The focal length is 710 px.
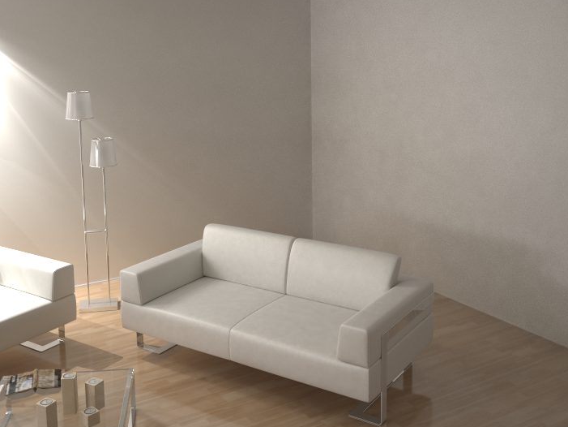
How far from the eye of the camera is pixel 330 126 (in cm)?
667

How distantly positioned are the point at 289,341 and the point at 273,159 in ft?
9.90

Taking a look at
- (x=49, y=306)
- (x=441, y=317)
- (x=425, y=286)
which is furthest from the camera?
(x=441, y=317)

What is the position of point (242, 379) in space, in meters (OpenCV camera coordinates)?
(-0.25, 0.99, 4.44)

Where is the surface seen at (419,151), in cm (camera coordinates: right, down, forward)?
(108, -50, 572)

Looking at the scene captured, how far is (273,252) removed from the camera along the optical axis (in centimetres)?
472

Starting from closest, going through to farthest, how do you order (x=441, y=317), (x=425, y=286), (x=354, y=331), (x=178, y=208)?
(x=354, y=331) → (x=425, y=286) → (x=441, y=317) → (x=178, y=208)

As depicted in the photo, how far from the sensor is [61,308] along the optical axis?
15.4 ft

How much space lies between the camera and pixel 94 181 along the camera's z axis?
231 inches

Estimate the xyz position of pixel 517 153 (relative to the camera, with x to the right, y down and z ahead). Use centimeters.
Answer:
(160, -42, 491)

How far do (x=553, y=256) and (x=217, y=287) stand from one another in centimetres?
222

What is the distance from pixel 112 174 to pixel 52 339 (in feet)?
5.03

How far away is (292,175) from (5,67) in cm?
286

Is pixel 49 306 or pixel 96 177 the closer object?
pixel 49 306

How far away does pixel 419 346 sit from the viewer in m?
4.30

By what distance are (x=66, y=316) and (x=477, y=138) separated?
3.12 metres

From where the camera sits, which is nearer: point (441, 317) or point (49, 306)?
point (49, 306)

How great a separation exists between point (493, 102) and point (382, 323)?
2033 mm

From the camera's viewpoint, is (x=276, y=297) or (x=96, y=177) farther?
(x=96, y=177)

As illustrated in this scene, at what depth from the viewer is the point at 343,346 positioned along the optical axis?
3.78 metres

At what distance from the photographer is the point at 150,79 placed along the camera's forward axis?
5.95 meters

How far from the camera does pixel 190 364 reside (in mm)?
4630

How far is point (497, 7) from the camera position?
4826 millimetres
